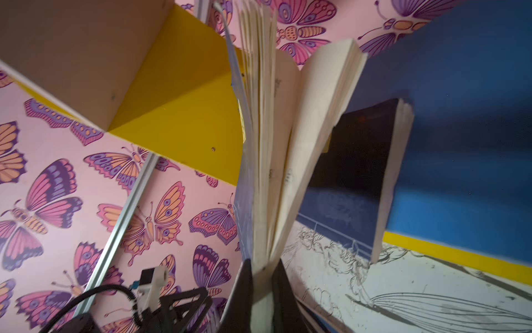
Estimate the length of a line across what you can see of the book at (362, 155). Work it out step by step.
Physical span ≈ 13.0 cm
Opposite edges: (336, 241), (379, 103)
Span in the image = √((379 - 336)² + (241 - 103)²) = 145 px
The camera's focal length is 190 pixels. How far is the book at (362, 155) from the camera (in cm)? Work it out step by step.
Distance from the camera = focal length × physical span / span in the image = 190 × 13.0 / 145 = 17.0 cm
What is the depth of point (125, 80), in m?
0.23
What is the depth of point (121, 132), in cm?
23.7
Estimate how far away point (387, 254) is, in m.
0.28
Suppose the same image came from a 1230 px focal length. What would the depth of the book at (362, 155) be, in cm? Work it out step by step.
Distance from the camera = focal length × physical span / span in the image = 1230 × 13.0 / 145 = 110.3 cm
